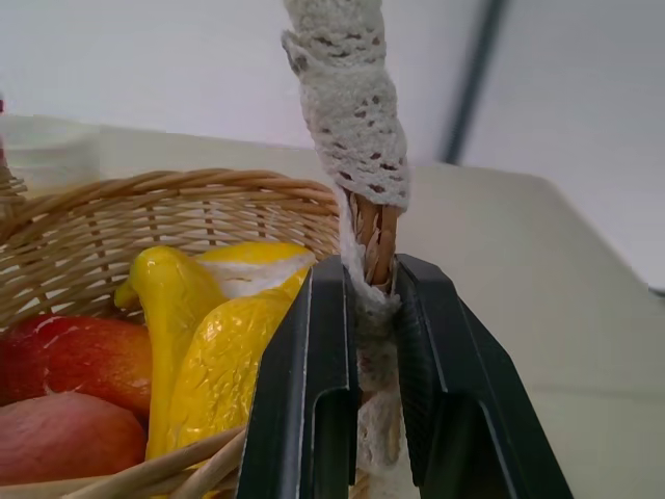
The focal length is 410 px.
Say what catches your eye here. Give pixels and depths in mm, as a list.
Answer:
- reddish peach (65,388): 176 mm

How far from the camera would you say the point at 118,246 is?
0.749ft

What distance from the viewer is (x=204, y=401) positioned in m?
0.135

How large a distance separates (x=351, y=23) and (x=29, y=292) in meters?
0.197

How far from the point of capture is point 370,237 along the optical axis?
0.081 metres

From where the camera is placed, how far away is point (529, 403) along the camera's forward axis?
6.0cm

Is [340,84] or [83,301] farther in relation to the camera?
[83,301]

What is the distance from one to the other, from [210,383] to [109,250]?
0.419 ft

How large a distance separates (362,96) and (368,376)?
2.26 inches

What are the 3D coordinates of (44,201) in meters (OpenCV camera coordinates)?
(-0.135, -0.023, 0.193)

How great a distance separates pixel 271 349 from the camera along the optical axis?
0.217ft

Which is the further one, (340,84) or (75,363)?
(75,363)

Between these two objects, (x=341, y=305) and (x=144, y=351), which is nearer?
(x=341, y=305)

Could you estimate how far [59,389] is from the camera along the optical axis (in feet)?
0.572

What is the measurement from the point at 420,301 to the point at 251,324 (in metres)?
0.088

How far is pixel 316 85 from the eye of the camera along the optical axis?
7.9 cm

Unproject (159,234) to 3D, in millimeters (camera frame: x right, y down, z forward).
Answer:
(-102, -9, 248)

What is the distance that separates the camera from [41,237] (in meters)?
0.197
